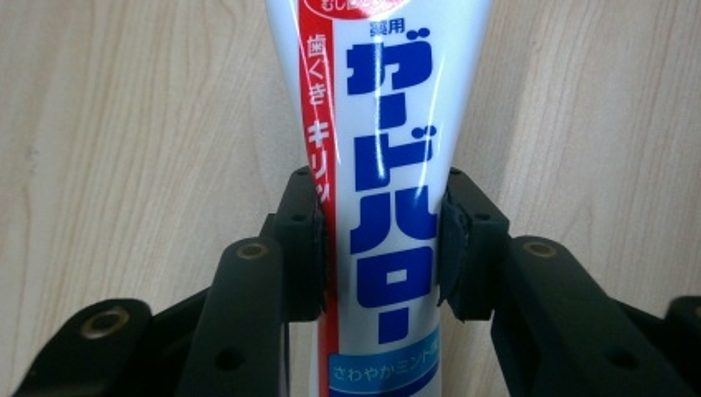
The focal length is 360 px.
Distance of the toothpaste tube near [381, 166] from the lens?
0.084 meters

i need the depth for point [346, 30]
0.077 meters

How far do you reckon point [483, 222] is from the toothpaste tube near [381, 166]?
0.026 meters

In the actual world, point [672, 200] is how far from point [346, 30]?
0.127 meters

Please tell me the depth of point [662, 182] as seen from the camera.
0.124 meters

